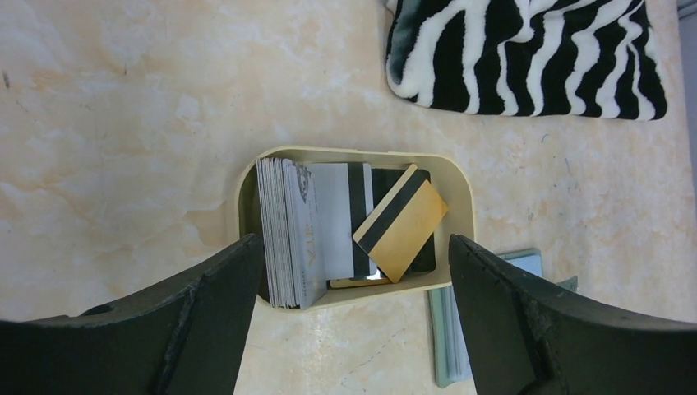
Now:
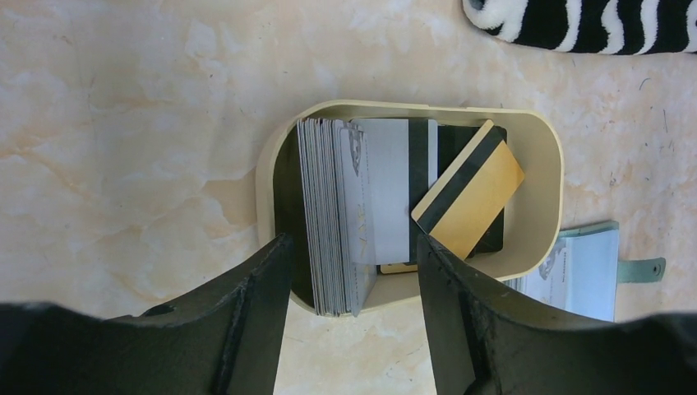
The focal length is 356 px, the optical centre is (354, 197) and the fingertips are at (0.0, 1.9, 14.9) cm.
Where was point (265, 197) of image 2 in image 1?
[233, 217]
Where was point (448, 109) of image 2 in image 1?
[375, 153]
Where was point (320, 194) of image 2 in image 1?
[274, 214]
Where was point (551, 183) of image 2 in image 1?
[467, 213]
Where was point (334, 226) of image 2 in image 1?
[285, 236]
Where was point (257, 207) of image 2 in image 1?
[227, 232]
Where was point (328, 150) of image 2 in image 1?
[279, 181]
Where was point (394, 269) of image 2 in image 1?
[342, 284]
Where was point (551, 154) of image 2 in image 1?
[463, 189]
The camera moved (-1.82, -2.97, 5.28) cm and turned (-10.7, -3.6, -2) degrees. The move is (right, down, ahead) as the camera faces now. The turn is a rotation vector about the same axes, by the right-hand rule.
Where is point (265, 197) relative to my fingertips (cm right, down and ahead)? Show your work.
In image 1: (233, 217)
Lens distortion: small
Corrected for the turn = (233, 217) rotated by (10.7, 3.6, 2) degrees = (257, 147)
Disparity in y = 147 − 197 = -50 px
Pixels from centre = 147 − 197 = -50 px
Depth = (focal length × move down − pixels from centre × move ahead) / disparity = (356 × (-2.97) − (-50) × 5.28) / (-50) = (-1057.32 − (-264)) / (-50) = -793.32 / (-50) = 15.9 cm
Right of the camera = (x − centre x) × depth / focal length = (265 − 354) × 15.9 / 356 = -4.0 cm
Down from the camera = (y − centre y) × depth / focal length = (197 − 197) × 15.9 / 356 = 0.0 cm
From the fingertips = (right, down, depth) − fingertips = (-4.0, 0.0, 15.9) − (0.0, 1.9, 14.9) = (-4.0, -1.9, 1.0) cm
Would the fingertips close on that exact spot? no
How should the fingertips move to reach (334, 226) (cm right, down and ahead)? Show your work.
In image 1: (285, 236)
Lens distortion: small
Corrected for the turn = (285, 236) rotated by (10.7, 3.6, 2) degrees = (308, 167)
Disparity in y = 167 − 226 = -59 px
Pixels from centre = 167 − 197 = -30 px
Depth = (focal length × move down − pixels from centre × move ahead) / disparity = (356 × (-2.97) − (-30) × 5.28) / (-59) = (-1057.32 − (-158.4)) / (-59) = -898.92 / (-59) = 15.2 cm
Right of the camera = (x − centre x) × depth / focal length = (334 − 354) × 15.2 / 356 = -0.9 cm
Down from the camera = (y − centre y) × depth / focal length = (226 − 197) × 15.2 / 356 = 1.2 cm
From the fingertips = (right, down, depth) − fingertips = (-0.9, 1.2, 15.2) − (0.0, 1.9, 14.9) = (-0.9, -0.7, 0.3) cm
Would the fingertips close on that exact spot? maybe
